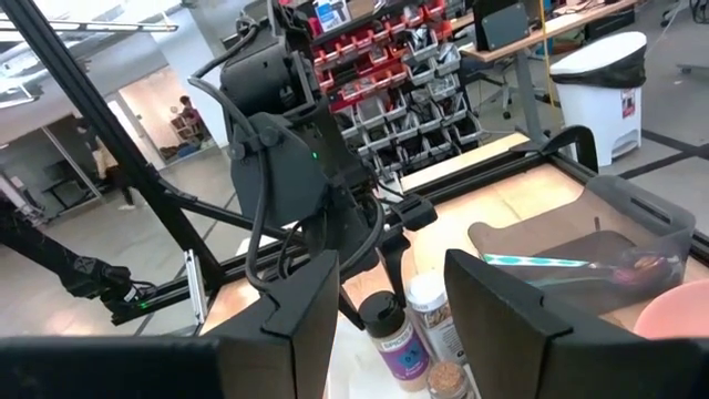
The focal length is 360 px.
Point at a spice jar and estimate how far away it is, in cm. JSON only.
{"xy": [388, 325], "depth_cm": 34.7}
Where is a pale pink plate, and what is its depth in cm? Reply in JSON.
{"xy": [672, 317], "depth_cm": 30.1}
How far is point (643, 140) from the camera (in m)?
2.137
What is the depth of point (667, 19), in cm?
349.9
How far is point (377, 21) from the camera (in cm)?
209.0
